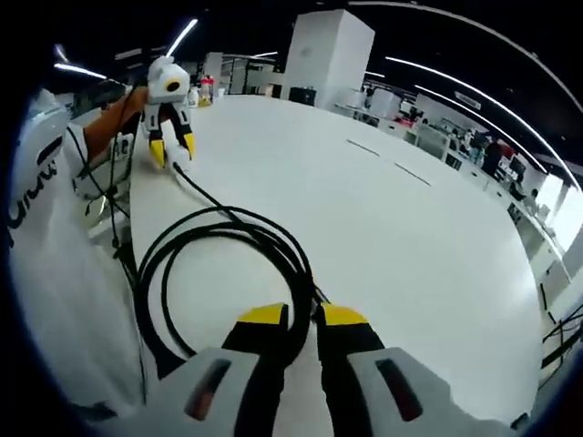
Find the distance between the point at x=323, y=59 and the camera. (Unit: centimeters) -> 223.0
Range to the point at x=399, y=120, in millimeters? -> 2422
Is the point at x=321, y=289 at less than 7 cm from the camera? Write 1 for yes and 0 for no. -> 0
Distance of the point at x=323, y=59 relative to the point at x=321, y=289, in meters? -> 3.366
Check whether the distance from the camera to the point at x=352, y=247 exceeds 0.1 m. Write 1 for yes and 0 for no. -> 1
